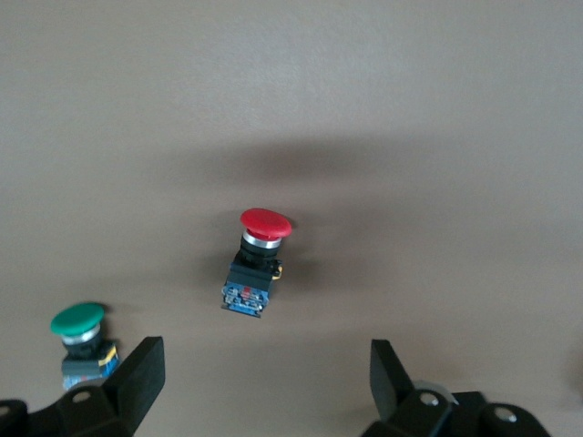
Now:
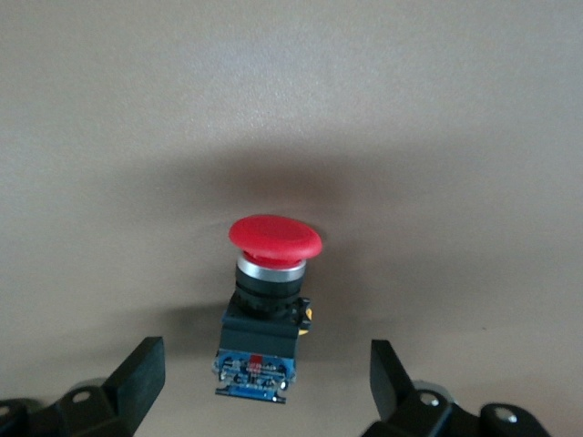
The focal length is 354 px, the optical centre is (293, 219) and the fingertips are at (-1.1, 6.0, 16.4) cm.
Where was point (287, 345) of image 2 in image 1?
[265, 284]
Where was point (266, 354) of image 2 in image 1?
[253, 287]
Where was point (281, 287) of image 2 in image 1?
[266, 251]
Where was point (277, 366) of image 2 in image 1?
[258, 295]
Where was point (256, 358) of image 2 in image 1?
[247, 289]
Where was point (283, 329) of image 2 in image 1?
[264, 275]
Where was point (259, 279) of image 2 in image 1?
[253, 245]
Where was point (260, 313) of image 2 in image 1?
[252, 264]
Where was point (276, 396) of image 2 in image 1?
[256, 313]
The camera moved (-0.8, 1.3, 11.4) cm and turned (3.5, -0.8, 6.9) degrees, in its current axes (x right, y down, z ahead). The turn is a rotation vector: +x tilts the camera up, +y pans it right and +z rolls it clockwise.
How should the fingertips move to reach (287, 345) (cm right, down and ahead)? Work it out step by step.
Match in image 1: (265, 284)
Lens distortion: small
With the camera's turn undone = (265, 284) rotated by (-3.5, 0.8, -6.9) degrees = (279, 309)
Shift in y = 309 - 345 = -36 px
Pixels from centre = 309 - 219 = 90 px
Depth = (focal length * move down - pixels from centre * move ahead) / shift = (354 * 1.3 - 90 * 11.4) / (-36) = (460.2 - 1026) / (-36) = -565.8 / (-36) = 15.7 cm
Right of the camera = (x - centre x) * depth / focal length = (287 - 293) * 15.7 / 354 = -0.3 cm
Down from the camera = (y - centre y) * depth / focal length = (345 - 219) * 15.7 / 354 = 5.6 cm
From the fingertips = (right, down, depth) - fingertips = (-0.3, 5.6, 15.7) - (-1.1, 6.0, 16.4) = (0.8, -0.4, -0.7) cm
Would closing now pinch that exact spot? yes
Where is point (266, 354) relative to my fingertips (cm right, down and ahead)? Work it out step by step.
Match in image 1: (253, 287)
Lens distortion: small
With the camera's turn undone = (253, 287) rotated by (-3.5, 0.8, -6.9) degrees = (267, 314)
Shift in y = 314 - 354 = -40 px
Pixels from centre = 314 - 219 = 95 px
Depth = (focal length * move down - pixels from centre * move ahead) / shift = (354 * 1.3 - 95 * 11.4) / (-40) = (460.2 - 1083) / (-40) = -622.8 / (-40) = 15.6 cm
Right of the camera = (x - centre x) * depth / focal length = (266 - 293) * 15.6 / 354 = -1.2 cm
Down from the camera = (y - centre y) * depth / focal length = (354 - 219) * 15.6 / 354 = 5.9 cm
From the fingertips = (right, down, depth) - fingertips = (-1.2, 5.9, 15.6) - (-1.1, 6.0, 16.4) = (-0.1, -0.1, -0.8) cm
Would closing now pinch that exact spot? yes
